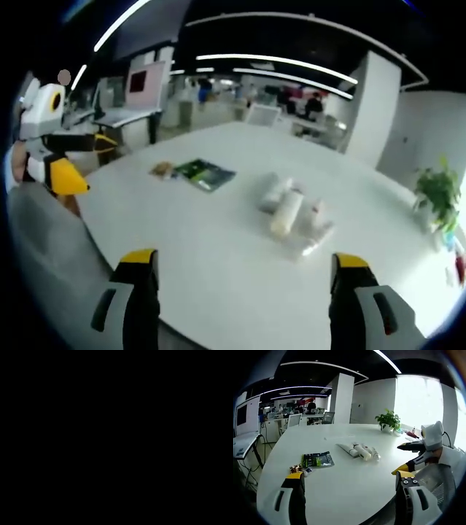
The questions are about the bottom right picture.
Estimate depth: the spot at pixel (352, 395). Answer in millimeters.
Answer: 4244 mm
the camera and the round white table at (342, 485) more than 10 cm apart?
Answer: Yes
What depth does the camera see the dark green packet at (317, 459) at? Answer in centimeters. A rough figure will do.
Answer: 35 cm
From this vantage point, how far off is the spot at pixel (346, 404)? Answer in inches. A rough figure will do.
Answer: 119 in
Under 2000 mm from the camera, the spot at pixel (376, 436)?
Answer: Yes
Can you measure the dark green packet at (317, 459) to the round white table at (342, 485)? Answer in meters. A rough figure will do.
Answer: 0.19 m
